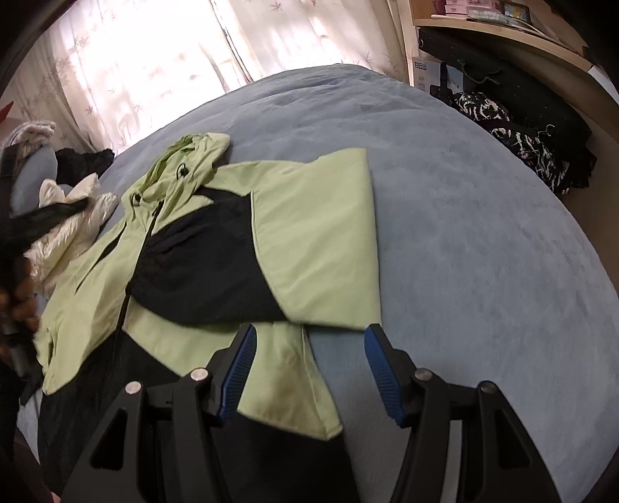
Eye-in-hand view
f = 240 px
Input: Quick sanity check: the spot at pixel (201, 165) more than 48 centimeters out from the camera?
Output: Nope.
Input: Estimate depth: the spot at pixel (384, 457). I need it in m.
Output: 0.115 meters from the camera.
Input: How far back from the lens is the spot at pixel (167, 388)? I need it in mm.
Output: Estimated at 67 millimeters.
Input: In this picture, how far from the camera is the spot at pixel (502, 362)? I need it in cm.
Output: 12.5 centimeters or so.
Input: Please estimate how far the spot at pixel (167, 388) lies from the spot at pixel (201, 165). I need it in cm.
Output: I get 38.4 centimeters.
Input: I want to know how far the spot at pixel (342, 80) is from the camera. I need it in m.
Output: 0.573 meters, roughly.
